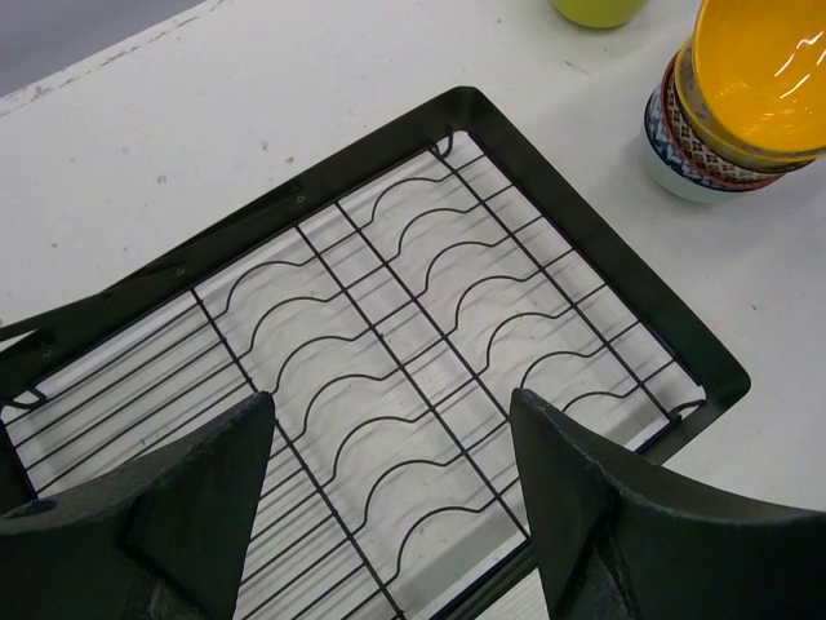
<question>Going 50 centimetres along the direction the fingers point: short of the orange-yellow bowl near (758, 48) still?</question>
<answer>no</answer>
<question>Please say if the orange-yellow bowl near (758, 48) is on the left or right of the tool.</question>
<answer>right</answer>
